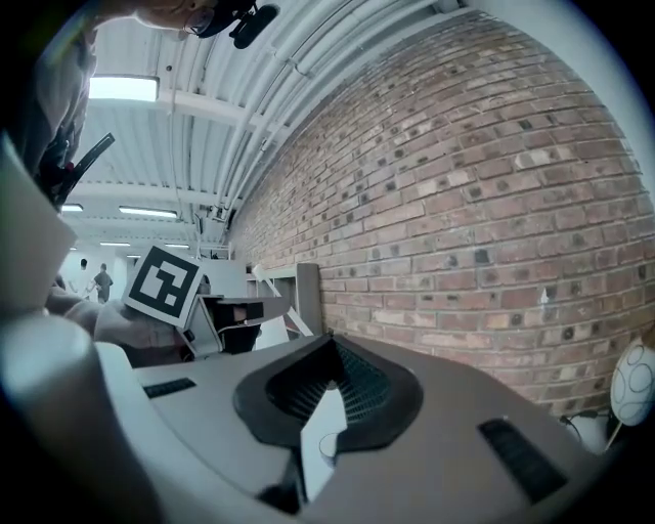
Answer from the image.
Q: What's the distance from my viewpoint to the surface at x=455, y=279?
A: 0.366 metres
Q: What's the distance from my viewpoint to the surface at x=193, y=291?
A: 0.110 metres
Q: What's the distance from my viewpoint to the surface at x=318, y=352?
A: 0.088 metres
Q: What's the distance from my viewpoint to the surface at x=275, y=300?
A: 0.192 metres
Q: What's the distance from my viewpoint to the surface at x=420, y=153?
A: 0.425 metres
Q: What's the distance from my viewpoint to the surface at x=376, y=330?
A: 0.549 metres
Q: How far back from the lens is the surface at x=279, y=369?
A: 0.062 metres
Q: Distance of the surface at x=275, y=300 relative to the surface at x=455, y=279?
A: 0.459 metres
